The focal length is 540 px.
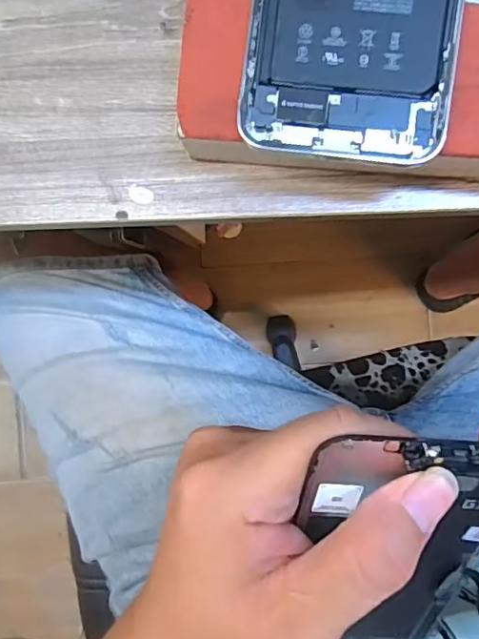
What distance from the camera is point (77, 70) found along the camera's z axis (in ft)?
0.832

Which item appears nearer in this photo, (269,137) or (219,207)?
(269,137)

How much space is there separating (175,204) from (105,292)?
0.222 meters

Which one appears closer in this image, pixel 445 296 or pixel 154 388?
pixel 154 388

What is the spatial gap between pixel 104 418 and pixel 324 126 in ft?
0.984

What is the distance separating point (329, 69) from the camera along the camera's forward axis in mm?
200

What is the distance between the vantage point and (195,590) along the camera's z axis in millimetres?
177

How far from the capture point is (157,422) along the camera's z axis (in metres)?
0.421

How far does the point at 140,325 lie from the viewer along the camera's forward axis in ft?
1.471

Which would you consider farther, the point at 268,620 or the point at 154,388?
the point at 154,388

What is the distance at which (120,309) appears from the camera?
451mm

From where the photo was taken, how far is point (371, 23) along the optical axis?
0.198m

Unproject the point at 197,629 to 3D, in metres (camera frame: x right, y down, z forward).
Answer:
(-0.014, 0.102, 0.182)

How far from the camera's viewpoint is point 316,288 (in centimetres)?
97.0

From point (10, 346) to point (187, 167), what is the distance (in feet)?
0.934

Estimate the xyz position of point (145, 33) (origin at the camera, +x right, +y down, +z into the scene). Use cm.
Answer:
(-4.5, -13.5, 25.0)

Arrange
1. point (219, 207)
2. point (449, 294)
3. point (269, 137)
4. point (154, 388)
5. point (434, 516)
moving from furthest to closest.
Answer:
point (449, 294) → point (154, 388) → point (219, 207) → point (269, 137) → point (434, 516)

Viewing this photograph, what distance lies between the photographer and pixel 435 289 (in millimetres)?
913

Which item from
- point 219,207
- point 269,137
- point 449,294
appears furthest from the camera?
point 449,294

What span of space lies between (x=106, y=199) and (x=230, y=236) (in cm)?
73.5

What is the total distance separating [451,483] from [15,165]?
9.15 inches

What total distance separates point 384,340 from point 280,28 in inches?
31.33

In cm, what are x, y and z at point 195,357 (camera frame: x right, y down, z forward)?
(-3.7, 3.1, 45.0)
